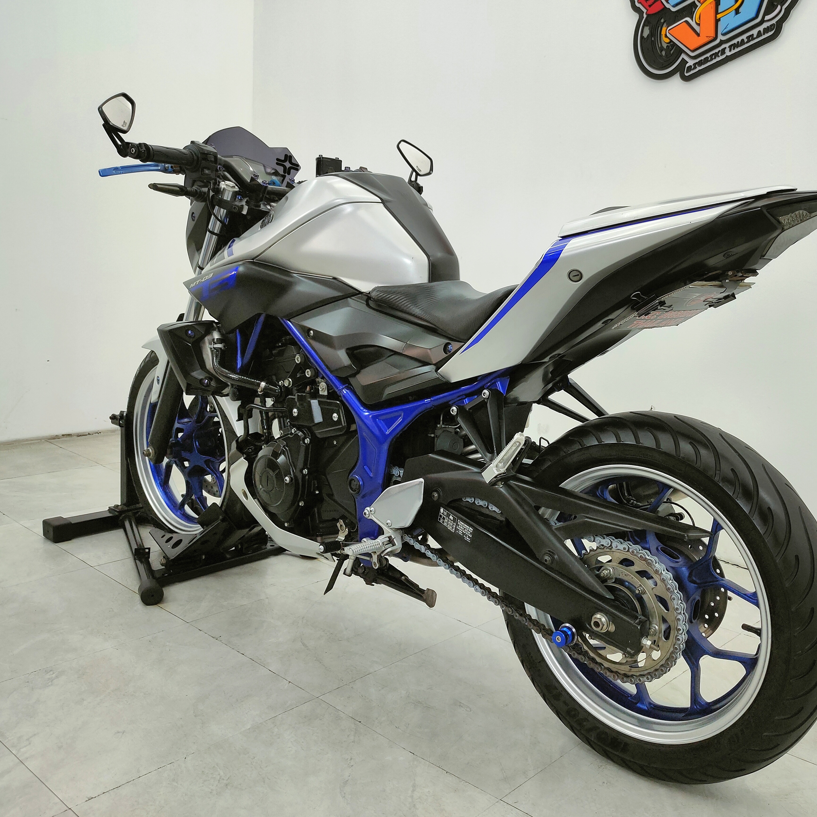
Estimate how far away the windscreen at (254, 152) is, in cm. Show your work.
Edges: (210, 135), (296, 175)
Real size ≈ 22.2 cm
Size in pixels = √((296 - 210)² + (175 - 135)²) = 95 px
Focal length ≈ 1010 px
Depth = focal length × real size / size in pixels = 1010 × 22.2 / 95 = 236.0 cm
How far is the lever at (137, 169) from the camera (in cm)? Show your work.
Edges: (98, 170), (173, 168)
Real size ≈ 15.5 cm
Size in pixels = √((173 - 98)² + (170 - 168)²) = 75 px
Depth = focal length × real size / size in pixels = 1010 × 15.5 / 75 = 208.7 cm
